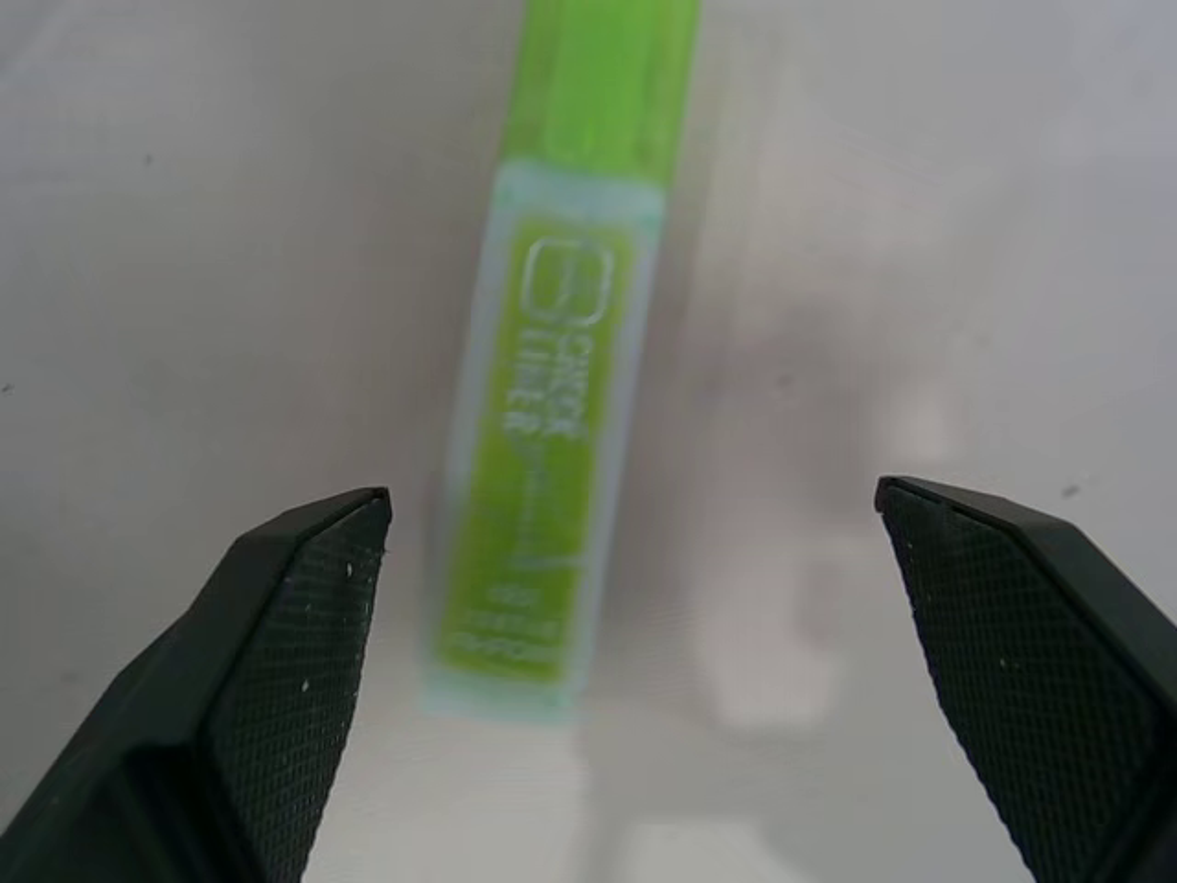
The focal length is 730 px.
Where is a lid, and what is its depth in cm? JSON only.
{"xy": [602, 74], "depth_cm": 9.4}
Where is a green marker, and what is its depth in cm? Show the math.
Pixel: (574, 229)
Opposite edges: (469, 337), (636, 366)
Span in the image = √((636 − 469)² + (366 − 337)²) = 169 px
Actual span ≈ 2.3 cm
Depth = focal length × actual span ÷ span in the image = 730 × 2.3 ÷ 169 = 9.9 cm
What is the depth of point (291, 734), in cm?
6.9
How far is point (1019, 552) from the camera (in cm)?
7.2
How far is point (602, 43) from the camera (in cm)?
9.4
